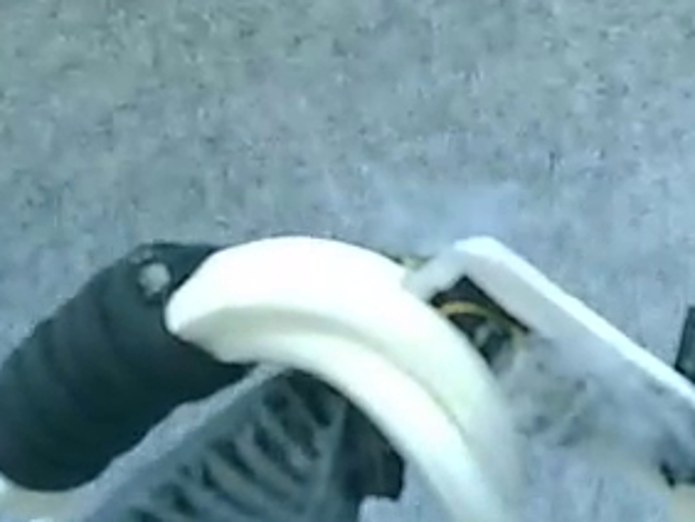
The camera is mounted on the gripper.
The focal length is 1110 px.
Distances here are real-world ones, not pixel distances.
distance from the spot at 188,343 to the spot at 218,104 = 18 cm
viewer distance to the spot at 255,441 = 11 cm
sensor-to-spot at 681,237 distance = 25 cm
deeper object, the spot at 321,80 vs the spot at 188,343 = the spot at 321,80
direct distance the spot at 255,441–the spot at 681,237 = 17 cm
3D distance between the spot at 341,158 and the spot at 321,80 = 2 cm
